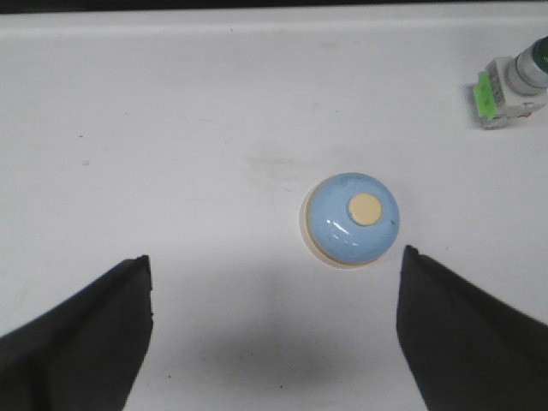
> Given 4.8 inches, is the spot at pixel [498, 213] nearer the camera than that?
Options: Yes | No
No
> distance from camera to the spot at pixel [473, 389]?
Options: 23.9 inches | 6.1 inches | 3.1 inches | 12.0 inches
3.1 inches
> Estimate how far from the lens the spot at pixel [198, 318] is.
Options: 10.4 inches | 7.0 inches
10.4 inches
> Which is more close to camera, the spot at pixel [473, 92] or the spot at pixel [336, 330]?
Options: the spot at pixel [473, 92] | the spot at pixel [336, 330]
the spot at pixel [336, 330]
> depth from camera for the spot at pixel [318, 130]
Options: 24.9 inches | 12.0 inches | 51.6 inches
12.0 inches
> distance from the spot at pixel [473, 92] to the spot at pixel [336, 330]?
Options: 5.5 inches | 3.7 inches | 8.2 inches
8.2 inches
